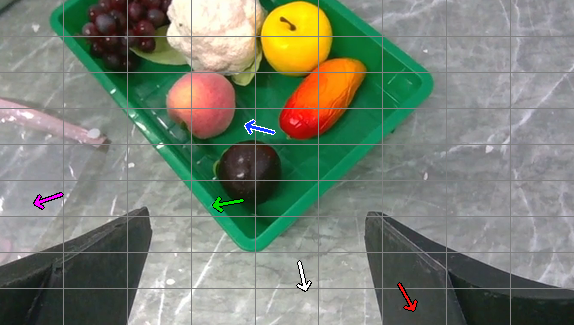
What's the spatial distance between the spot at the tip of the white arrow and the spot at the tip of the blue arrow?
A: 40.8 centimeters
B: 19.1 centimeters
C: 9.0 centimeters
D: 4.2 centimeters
B
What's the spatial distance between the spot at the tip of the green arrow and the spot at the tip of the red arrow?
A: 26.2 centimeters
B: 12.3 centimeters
A
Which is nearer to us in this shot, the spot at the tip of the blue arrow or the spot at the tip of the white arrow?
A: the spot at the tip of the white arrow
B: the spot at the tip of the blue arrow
A
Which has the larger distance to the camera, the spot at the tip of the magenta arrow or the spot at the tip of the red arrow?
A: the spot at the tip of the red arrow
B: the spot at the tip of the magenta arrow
B
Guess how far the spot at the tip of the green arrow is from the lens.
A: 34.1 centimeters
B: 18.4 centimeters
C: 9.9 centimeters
A
